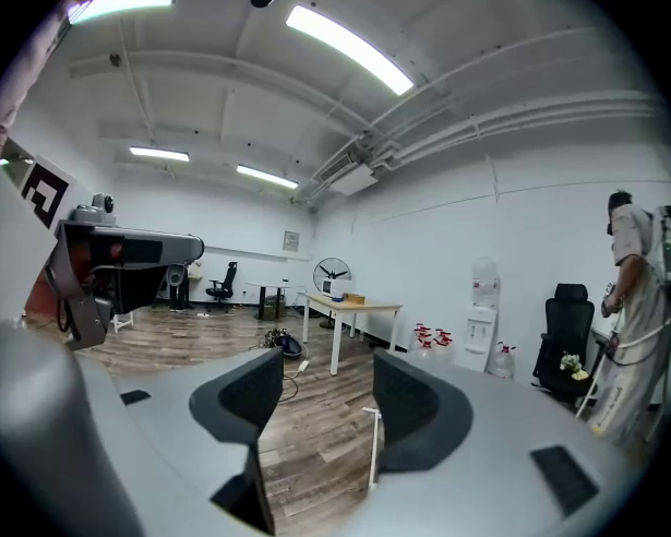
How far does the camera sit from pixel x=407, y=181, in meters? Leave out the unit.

2.461

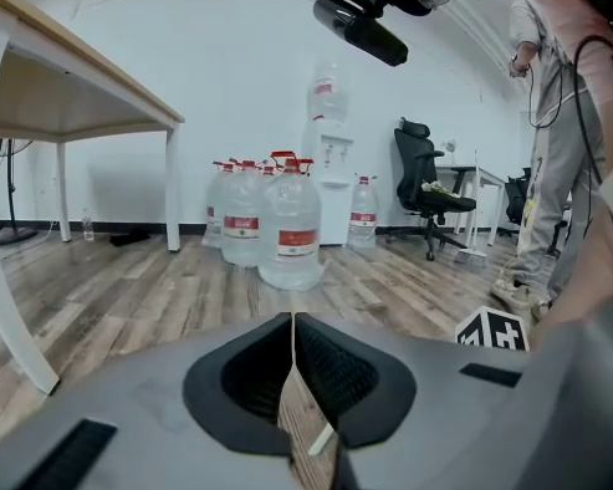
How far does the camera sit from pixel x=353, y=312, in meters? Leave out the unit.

0.650

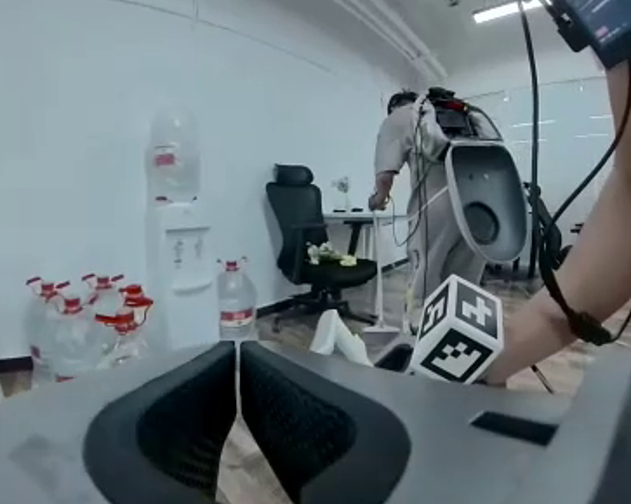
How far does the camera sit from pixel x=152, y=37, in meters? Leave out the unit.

1.015

